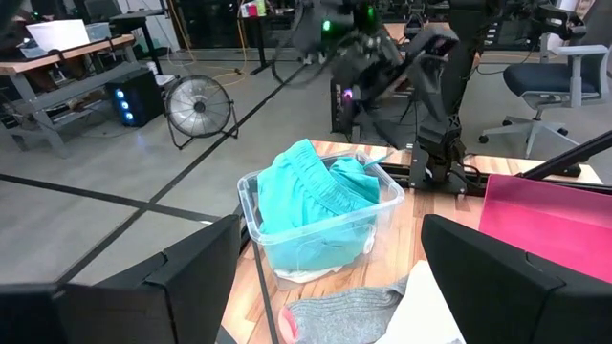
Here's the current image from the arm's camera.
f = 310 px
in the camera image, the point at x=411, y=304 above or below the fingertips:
below
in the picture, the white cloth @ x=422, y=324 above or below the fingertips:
below
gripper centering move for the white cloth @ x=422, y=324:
right 158 mm, down 308 mm
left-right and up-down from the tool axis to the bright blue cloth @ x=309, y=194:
left 9 mm, down 156 mm
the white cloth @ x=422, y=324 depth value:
456 mm
